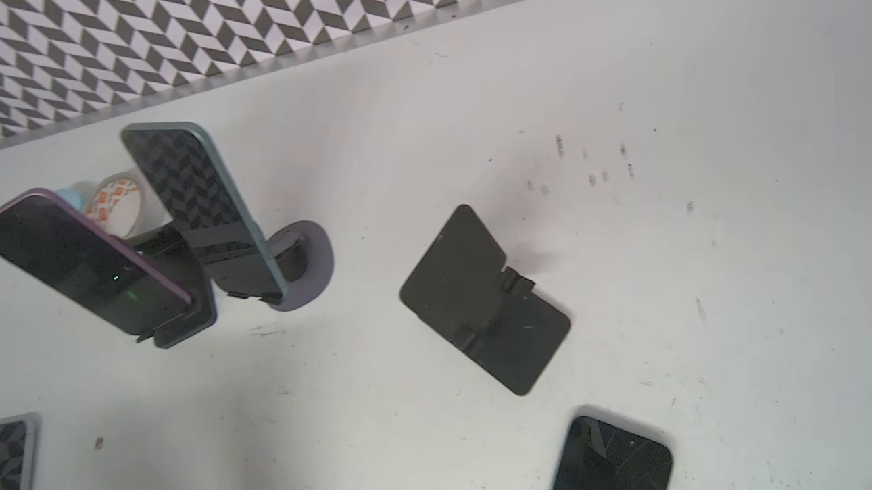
Estimate the distance that separates the purple phone near <35, 230> and the dark phone near <174, 155>. Reply in plain English.
The real-world distance between the purple phone near <35, 230> and the dark phone near <174, 155> is approximately 5.2 inches.
In this image, is the black folding phone stand near <481, 307> narrower than 2 inches? Answer yes or no.
No
Need the dark phone near <174, 155>'s length. Reply in plain English.
The length of the dark phone near <174, 155> is about 6.0 inches.
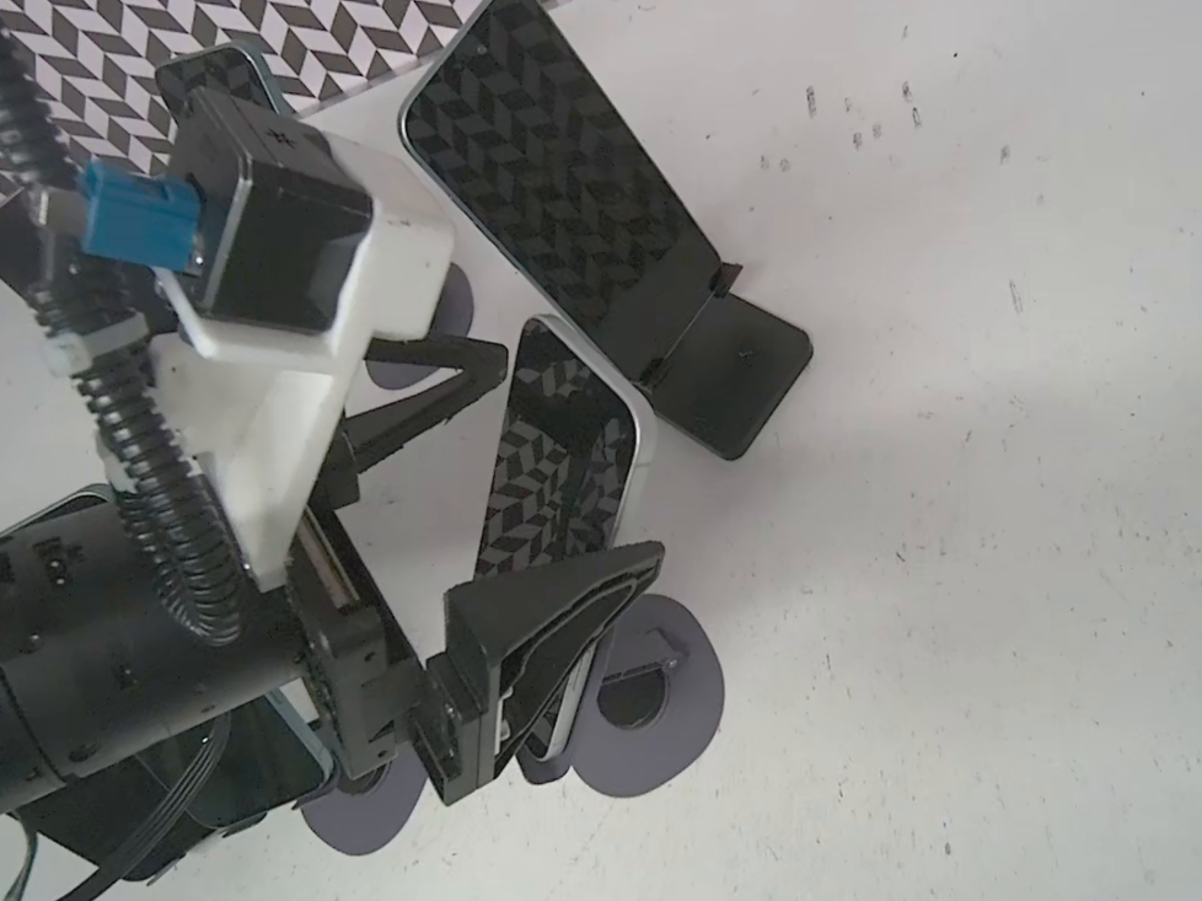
In this image, is the phone near <516, 132> narrower than 5.2 inches? Answer yes or no.
Yes
Need the phone near <516, 132>'s length. Reply in plain English.
The length of the phone near <516, 132> is about 7.7 inches.
